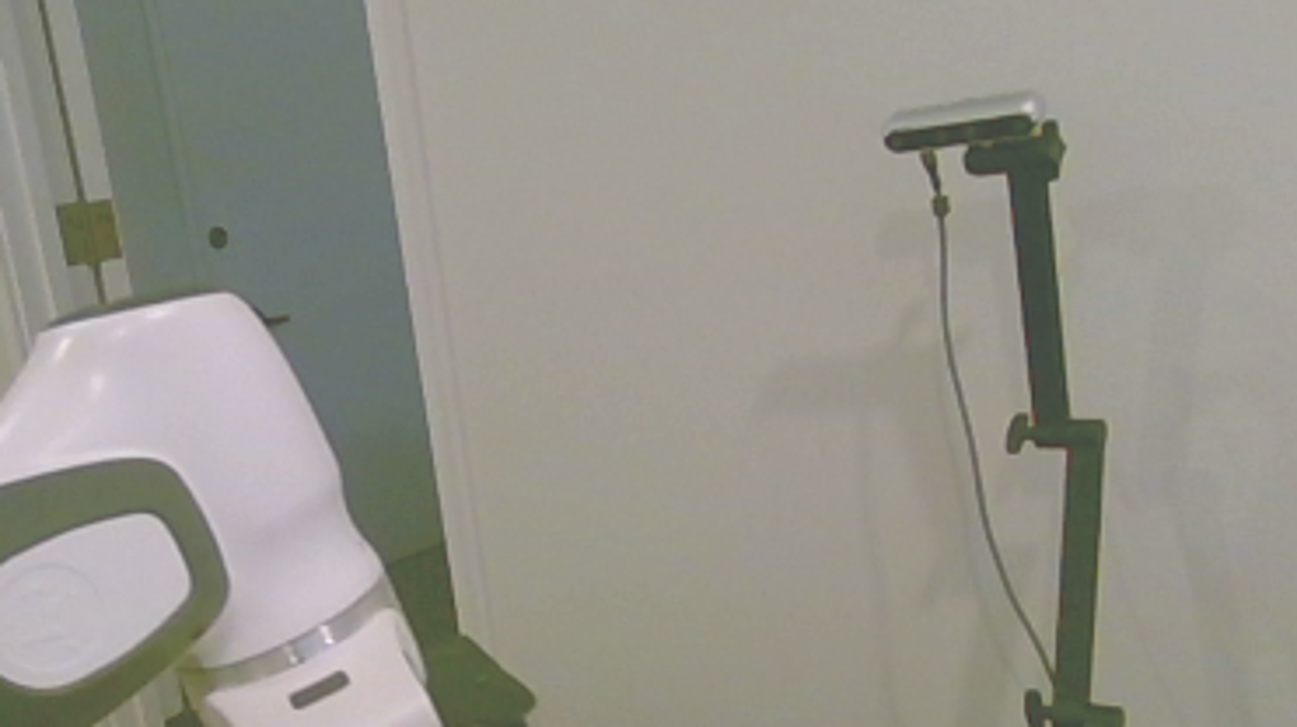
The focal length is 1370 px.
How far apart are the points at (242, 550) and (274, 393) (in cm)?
5.6
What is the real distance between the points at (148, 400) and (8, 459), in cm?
4.9
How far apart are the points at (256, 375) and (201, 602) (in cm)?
8.3
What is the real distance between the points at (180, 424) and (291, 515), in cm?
5.0
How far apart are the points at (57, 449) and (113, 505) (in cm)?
3.0
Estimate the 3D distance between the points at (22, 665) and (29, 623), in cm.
1.3
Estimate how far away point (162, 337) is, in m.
0.460
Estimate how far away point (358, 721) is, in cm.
45.9
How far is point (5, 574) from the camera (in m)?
0.417
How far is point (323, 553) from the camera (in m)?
0.493
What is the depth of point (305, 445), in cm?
48.9
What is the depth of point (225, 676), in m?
0.490
